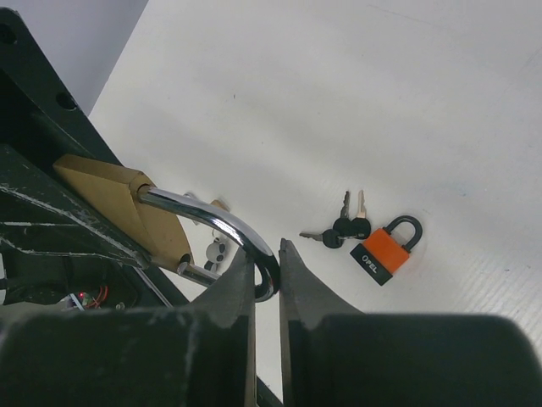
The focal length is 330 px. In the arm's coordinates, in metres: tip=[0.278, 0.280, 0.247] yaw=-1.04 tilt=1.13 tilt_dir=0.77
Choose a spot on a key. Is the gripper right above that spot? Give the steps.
Key: pixel (360, 222)
Spot straight below the gripper: (268, 246)
Error right in the image ≈ -0.006 m, ignoring height (the point only appears right of the landing spot because of the viewpoint)
Error up in the image ≈ 0.041 m
Image right, in the arm's axes = (cos(yaw), sin(yaw)) = (cos(-1.04), sin(-1.04)) = (0.506, -0.862)
Image up, in the arm's axes = (-sin(yaw), cos(yaw)) = (0.862, 0.506)
Move = error right × image right + error up × image up = -0.006 × (0.506, -0.862) + 0.041 × (0.862, 0.506) = (0.032, 0.026) m
Target = tip + move = (0.278, 0.280) + (0.032, 0.026) = (0.310, 0.306) m
Length of the move = √(0.032² + 0.026²) = 0.041 m
Lined up (within 0.02 m)? 0.041 ≥ 0.02, so no
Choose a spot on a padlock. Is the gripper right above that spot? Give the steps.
Padlock: pixel (378, 254)
Spot straight below the gripper: (268, 246)
Error right in the image ≈ 0.013 m
Error up in the image ≈ 0.005 m, ignoring height (the point only appears below the landing spot because of the viewpoint)
Image right, in the arm's axes = (cos(yaw), sin(yaw)) = (cos(-1.04), sin(-1.04)) = (0.506, -0.862)
Image up, in the arm's axes = (-sin(yaw), cos(yaw)) = (0.862, 0.506)
Move = error right × image right + error up × image up = 0.013 × (0.506, -0.862) + 0.005 × (0.862, 0.506) = (0.011, -0.009) m
Target = tip + move = (0.278, 0.280) + (0.011, -0.009) = (0.289, 0.271) m
Length of the move = √(0.011² + (-0.009)²) = 0.014 m
Lined up (within 0.02 m)? 0.014 < 0.02, so yes
